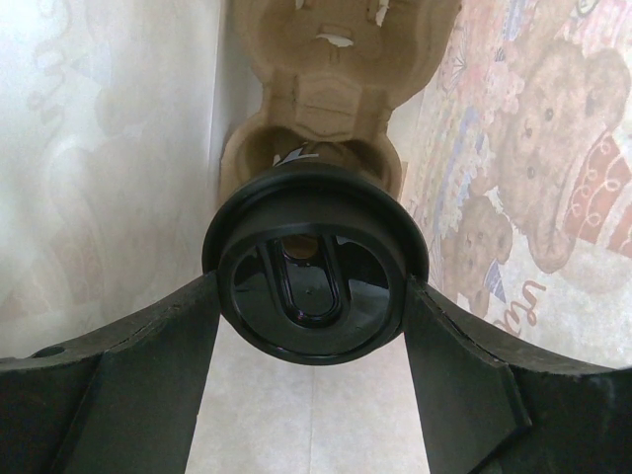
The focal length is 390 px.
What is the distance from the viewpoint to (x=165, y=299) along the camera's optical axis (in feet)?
0.37

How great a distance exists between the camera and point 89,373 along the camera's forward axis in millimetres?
67

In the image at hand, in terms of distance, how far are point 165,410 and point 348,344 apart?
0.255ft

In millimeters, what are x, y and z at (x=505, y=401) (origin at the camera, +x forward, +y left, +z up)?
(62, -29, -27)

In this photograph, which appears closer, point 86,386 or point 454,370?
point 86,386

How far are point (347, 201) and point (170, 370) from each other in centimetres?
7.8

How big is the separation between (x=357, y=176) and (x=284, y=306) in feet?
0.19

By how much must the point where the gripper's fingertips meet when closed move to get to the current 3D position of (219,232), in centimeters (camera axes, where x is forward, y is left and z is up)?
(0.0, 3.5, 1.9)

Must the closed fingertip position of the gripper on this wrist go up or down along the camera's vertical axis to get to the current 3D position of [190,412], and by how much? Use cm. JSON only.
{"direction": "down", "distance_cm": 3.4}

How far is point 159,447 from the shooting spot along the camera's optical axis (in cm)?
9.4

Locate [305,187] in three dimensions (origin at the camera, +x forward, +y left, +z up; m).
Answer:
(0.142, 0.007, 0.017)

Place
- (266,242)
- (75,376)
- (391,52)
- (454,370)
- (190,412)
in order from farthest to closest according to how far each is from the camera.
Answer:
(391,52)
(266,242)
(190,412)
(454,370)
(75,376)

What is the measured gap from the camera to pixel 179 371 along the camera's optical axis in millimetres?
106

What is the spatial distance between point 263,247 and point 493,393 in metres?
0.09

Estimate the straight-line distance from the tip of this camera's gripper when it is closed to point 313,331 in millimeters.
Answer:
20

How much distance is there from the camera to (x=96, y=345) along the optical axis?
0.08 meters

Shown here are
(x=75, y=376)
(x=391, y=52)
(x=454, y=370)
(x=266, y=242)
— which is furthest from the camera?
(x=391, y=52)

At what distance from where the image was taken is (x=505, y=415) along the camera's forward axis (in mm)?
62

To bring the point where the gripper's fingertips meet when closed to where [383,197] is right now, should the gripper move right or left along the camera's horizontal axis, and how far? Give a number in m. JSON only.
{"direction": "right", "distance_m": 0.027}

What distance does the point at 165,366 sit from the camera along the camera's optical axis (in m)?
0.10

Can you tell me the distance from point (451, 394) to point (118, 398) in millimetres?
71

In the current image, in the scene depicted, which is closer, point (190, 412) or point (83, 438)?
point (83, 438)

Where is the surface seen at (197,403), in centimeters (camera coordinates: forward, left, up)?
(12.2, 4.0, -5.3)

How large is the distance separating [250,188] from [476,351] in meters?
0.10

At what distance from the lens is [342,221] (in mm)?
131

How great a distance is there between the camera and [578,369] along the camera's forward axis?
0.06 metres

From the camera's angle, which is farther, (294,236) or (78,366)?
(294,236)
